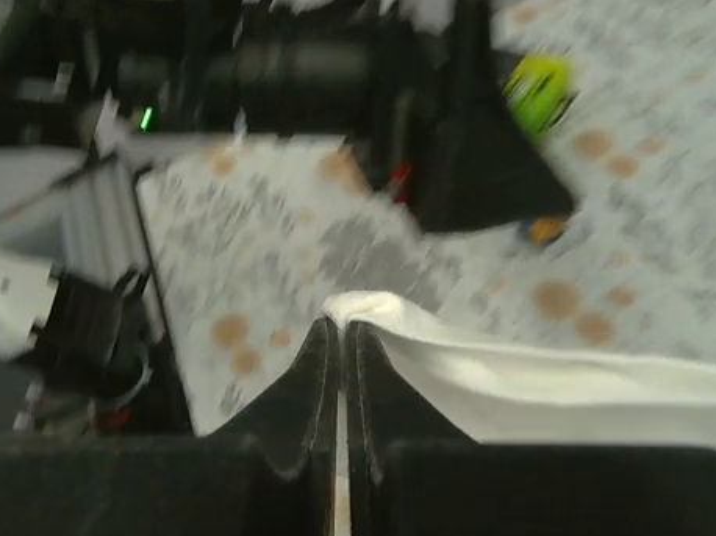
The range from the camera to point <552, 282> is five hundred forty-six millimetres.
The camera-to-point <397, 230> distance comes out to six hundred fourteen millimetres.
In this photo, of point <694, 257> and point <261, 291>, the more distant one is point <261, 291>.
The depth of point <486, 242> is five hundred eighty-two millimetres.
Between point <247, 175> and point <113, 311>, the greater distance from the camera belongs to point <247, 175>.
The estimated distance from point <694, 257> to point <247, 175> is four hundred sixty-three millimetres.
